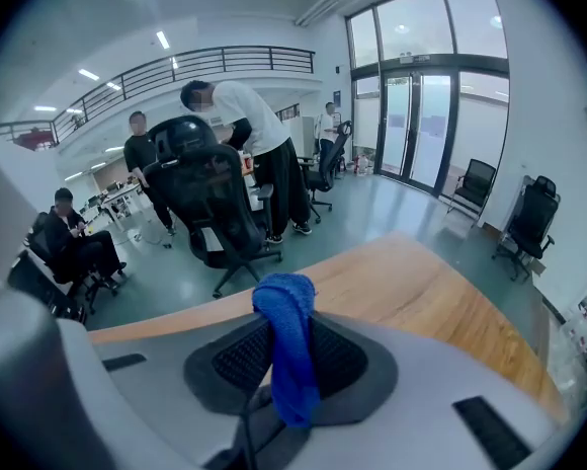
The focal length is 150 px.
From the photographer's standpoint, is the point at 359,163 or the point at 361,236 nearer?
the point at 361,236

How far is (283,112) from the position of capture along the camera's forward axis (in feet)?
17.954

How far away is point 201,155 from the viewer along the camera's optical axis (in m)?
0.491

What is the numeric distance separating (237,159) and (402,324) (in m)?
0.693

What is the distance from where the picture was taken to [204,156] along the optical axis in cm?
49.8

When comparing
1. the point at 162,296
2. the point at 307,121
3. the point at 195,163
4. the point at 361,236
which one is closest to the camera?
the point at 195,163

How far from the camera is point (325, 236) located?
165.6 centimetres

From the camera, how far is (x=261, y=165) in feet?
3.442

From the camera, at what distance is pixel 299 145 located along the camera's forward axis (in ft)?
16.286

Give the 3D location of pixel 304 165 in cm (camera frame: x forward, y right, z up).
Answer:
(155.3, 11.6, 74.1)

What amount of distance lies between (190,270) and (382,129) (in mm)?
4604

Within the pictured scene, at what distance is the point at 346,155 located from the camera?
4.033m

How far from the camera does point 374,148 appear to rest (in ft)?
11.084

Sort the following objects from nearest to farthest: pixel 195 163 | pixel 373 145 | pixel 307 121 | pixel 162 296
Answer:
pixel 195 163 < pixel 162 296 < pixel 373 145 < pixel 307 121

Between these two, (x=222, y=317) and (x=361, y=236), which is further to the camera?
(x=361, y=236)

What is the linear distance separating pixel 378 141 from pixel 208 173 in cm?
416.9

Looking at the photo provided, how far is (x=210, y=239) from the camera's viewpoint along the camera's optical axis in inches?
30.36

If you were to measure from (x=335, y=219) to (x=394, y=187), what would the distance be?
77.84 inches

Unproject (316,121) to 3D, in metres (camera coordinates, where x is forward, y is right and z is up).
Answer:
(4.276, 0.758, 3.685)

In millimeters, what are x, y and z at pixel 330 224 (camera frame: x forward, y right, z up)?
(1840, 451, 131)

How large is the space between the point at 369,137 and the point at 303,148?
7.416 feet

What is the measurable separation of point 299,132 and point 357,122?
202.7 cm
